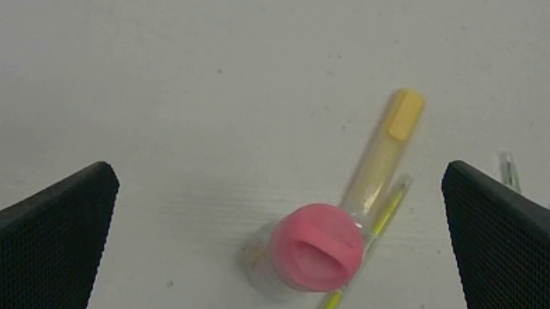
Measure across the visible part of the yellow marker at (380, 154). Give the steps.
True size ≈ 2.6 cm
Edge pixels: (367, 148), (398, 163)
Size in pixels = sqrt((398 - 367)^2 + (163 - 148)^2) = 34 px
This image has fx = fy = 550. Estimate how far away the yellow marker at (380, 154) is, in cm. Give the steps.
Distance = focal length * true size / size in pixels = 550 * 2.6 / 34 = 42.1 cm
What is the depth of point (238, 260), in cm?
36.5
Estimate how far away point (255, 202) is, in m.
0.380
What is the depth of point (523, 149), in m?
0.439
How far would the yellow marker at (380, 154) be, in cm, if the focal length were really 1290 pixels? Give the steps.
Distance = focal length * true size / size in pixels = 1290 * 2.6 / 34 = 98.6 cm
